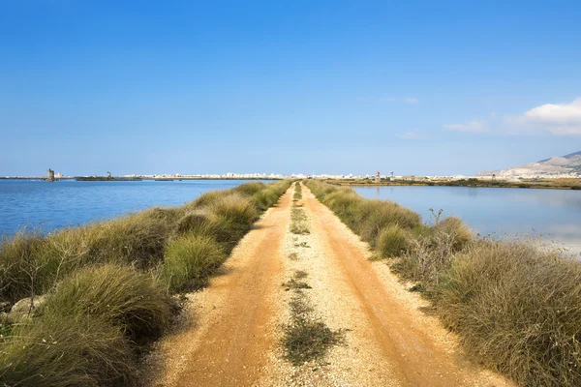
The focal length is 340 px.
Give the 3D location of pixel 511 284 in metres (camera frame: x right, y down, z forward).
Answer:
(2.93, 1.21, 4.54)

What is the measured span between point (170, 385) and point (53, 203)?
113ft

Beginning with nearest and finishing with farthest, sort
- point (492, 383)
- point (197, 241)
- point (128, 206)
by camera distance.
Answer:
point (492, 383) < point (197, 241) < point (128, 206)

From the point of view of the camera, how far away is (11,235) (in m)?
7.51

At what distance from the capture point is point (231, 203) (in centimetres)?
1608

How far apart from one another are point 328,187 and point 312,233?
25424 millimetres

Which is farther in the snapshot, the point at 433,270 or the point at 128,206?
the point at 128,206

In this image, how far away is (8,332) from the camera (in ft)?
13.3

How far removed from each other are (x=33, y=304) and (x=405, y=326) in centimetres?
534

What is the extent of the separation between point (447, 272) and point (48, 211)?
2689 centimetres

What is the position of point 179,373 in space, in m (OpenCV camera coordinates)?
(-1.31, 2.13, 4.04)

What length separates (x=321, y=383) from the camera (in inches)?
152

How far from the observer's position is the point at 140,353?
4.45 meters

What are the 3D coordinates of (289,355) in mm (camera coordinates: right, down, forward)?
(-19, 2096, 4438)

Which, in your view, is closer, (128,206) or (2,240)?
(2,240)

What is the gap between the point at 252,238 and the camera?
522 inches

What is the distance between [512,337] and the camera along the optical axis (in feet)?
13.2

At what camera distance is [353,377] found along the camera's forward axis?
3.95 m

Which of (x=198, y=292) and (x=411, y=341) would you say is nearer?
(x=411, y=341)

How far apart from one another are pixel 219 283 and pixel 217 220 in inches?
205

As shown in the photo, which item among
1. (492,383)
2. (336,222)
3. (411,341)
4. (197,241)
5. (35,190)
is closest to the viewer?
(492,383)

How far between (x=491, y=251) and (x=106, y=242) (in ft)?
25.8

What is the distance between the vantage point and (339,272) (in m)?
8.56
